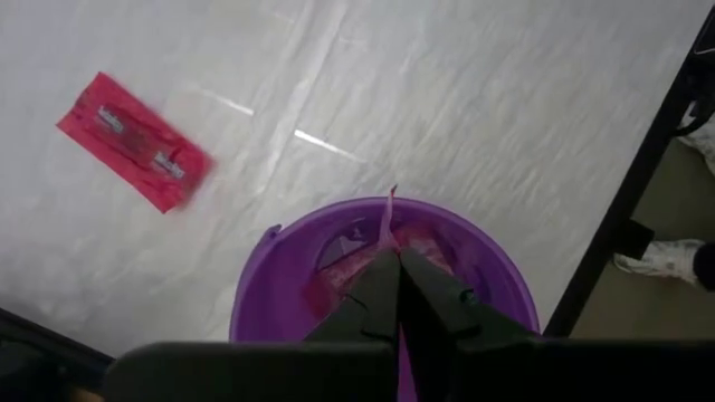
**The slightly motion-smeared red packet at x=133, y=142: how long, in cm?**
11.5

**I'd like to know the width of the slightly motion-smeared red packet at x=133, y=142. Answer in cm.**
5.6

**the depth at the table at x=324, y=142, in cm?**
28.1

